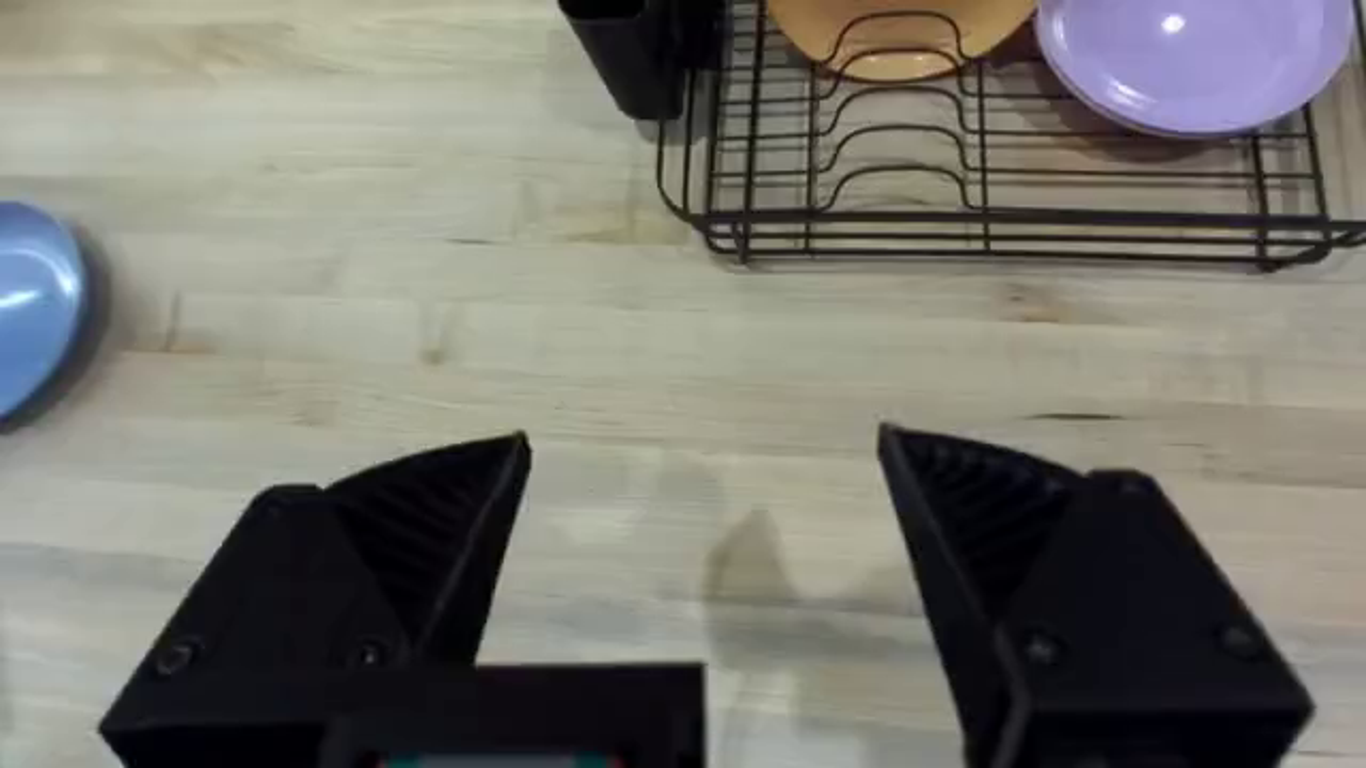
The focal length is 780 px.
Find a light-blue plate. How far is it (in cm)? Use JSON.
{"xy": [45, 280], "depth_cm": 57.5}
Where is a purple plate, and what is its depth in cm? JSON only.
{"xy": [1192, 67], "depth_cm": 48.2}
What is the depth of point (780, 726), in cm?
44.2
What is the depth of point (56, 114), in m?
0.62
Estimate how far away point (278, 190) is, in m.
0.58
